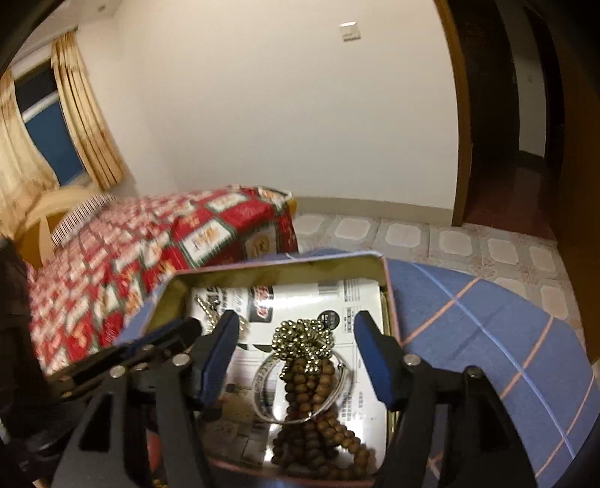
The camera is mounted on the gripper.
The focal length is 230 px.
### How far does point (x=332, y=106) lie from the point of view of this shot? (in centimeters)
96.2 cm

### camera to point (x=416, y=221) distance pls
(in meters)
1.169 m

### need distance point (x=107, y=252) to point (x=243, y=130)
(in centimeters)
113.8 cm

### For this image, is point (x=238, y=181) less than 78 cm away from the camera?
no

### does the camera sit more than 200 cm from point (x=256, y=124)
no

